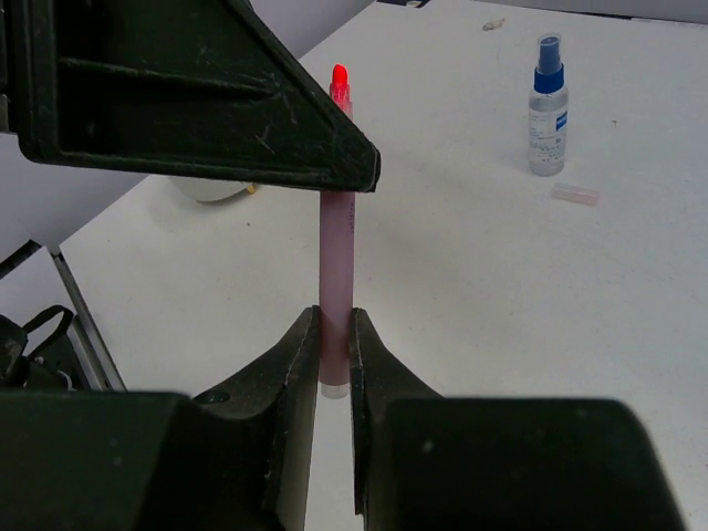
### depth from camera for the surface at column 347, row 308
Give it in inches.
5.6 inches, roughly.

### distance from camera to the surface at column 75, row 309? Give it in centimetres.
About 52.8 centimetres from the camera.

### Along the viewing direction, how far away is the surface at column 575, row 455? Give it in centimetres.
Its depth is about 3.2 centimetres.

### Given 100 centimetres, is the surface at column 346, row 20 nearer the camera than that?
yes

